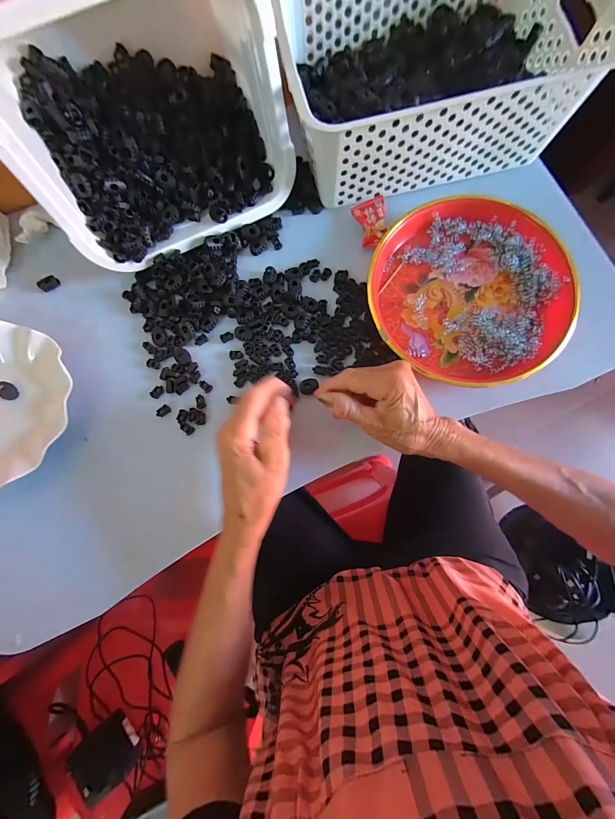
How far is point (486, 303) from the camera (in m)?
0.336
